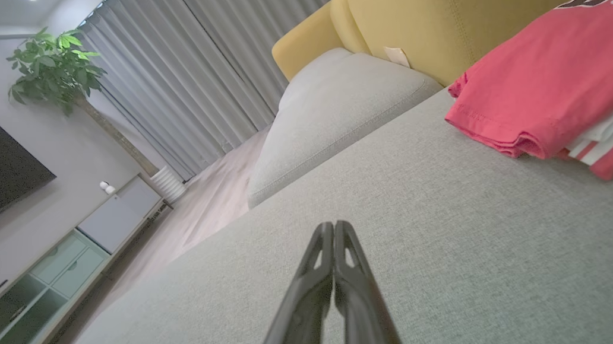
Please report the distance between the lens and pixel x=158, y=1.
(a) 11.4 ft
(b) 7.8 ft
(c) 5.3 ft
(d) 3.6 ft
a
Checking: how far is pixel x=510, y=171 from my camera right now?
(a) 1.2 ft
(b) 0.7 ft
b
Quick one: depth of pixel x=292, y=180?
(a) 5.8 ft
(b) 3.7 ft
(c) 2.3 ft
c
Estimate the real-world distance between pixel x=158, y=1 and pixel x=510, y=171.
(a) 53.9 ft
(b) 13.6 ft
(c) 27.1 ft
b
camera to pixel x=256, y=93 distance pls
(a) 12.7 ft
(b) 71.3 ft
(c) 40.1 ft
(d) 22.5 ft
a
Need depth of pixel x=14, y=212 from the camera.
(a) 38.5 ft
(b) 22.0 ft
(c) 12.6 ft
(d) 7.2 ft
d
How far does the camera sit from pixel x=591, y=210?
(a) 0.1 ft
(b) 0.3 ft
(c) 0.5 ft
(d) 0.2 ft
c
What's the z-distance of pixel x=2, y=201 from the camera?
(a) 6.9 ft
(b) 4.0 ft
a
